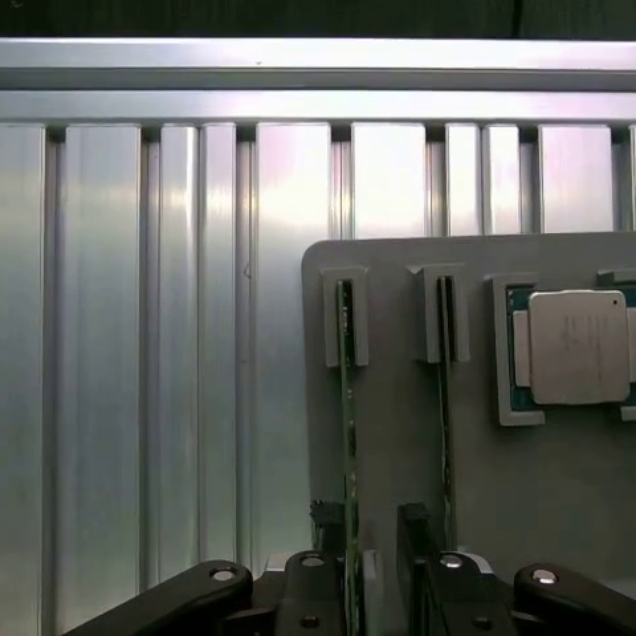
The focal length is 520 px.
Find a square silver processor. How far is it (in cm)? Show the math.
Position in the image: (578, 325)
Opposite edges: (577, 290), (580, 402)
Span in the image = √((580 - 577)² + (402 - 290)²) = 112 px
Physical span ≈ 4.2 cm
Distance = focal length · physical span / span in the image = 520 · 4.2 / 112 = 19.5 cm
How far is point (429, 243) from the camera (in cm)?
21.2
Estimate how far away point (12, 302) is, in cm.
21.3
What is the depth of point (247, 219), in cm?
21.9
